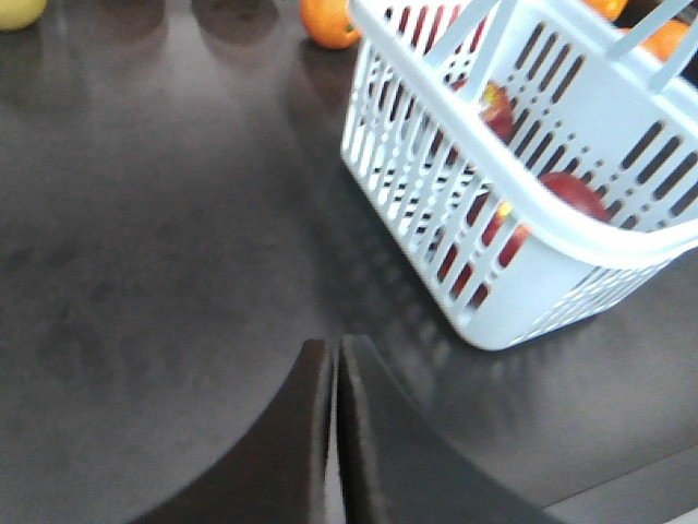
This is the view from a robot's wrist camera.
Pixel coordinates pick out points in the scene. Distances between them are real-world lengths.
Question: What is the distance between the spot at <298, 117> and the spot at <23, 55>, measured point to point? No need to be exact.
Answer: ~25 centimeters

Question: Quick one: depth of the spot at <280, 334>? No need to be exact.
Answer: ~35 centimeters

Question: What's the as-the-crow-flies distance from the spot at <165, 403> to the spot at <514, 229>? No need to be exact.
Answer: ~22 centimeters

Question: How far away from the viewer does the spot at <678, 233> sit? No need to be exact.
Answer: ~28 centimeters

Question: What's the as-the-crow-flies distance from the spot at <678, 233> to the spot at <280, 334>? No need to be exact.
Answer: ~23 centimeters

Question: For this image, determine the depth of the spot at <128, 179>. No need to be exact.
Answer: ~41 centimeters

